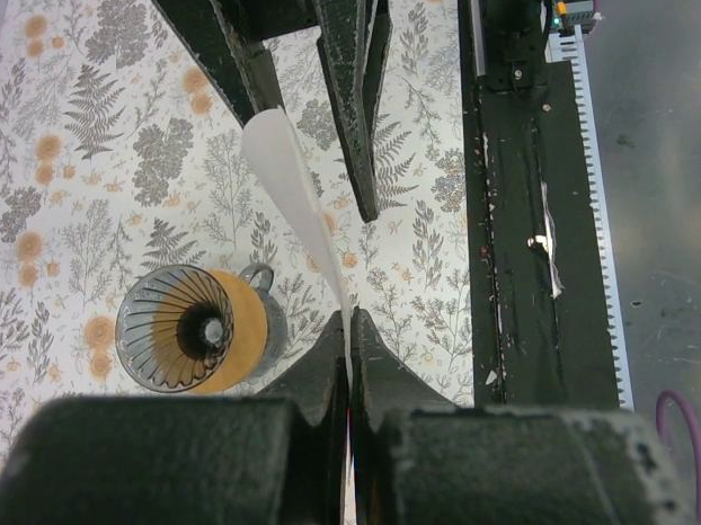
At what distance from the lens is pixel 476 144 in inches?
21.05

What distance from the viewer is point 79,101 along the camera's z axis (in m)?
0.648

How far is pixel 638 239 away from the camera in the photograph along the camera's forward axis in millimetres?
477

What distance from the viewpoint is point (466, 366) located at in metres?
0.484

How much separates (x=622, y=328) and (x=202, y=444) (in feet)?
1.731

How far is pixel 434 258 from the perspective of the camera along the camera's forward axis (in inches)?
20.23

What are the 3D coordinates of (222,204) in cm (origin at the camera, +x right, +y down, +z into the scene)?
(-16.6, -7.5, 57.4)

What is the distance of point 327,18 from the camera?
0.117 meters

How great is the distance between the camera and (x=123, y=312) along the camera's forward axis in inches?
15.33

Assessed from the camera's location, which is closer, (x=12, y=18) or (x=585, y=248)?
(x=585, y=248)

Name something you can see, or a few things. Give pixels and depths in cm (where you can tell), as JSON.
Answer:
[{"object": "paper filter", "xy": [284, 174], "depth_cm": 13.0}, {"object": "glass cup", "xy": [263, 275]}, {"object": "orange funnel", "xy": [192, 329], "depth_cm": 44.3}]

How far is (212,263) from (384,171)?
0.245 meters

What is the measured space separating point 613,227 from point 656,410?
195 mm

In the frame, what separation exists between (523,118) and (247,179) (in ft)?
1.152

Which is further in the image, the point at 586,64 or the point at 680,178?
the point at 586,64

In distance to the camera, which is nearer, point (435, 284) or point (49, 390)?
point (435, 284)

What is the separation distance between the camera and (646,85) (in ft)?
1.672

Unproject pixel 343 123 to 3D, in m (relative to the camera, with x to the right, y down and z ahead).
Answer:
(-0.002, -0.041, 0.130)
